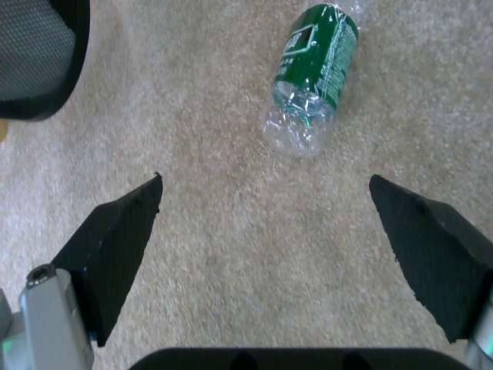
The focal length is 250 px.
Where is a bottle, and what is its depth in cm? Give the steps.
Position in the image: (321, 45)
Edges: (278, 67), (342, 88)
Apparent span = √((342 − 278)² + (88 − 67)²) = 67 px
Real span ≈ 5.4 cm
Depth = focal length × real span ÷ apparent span = 250 × 5.4 ÷ 67 = 20.1 cm
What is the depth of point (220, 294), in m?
0.258
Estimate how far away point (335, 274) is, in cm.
21.3
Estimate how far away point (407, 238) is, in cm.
9.5
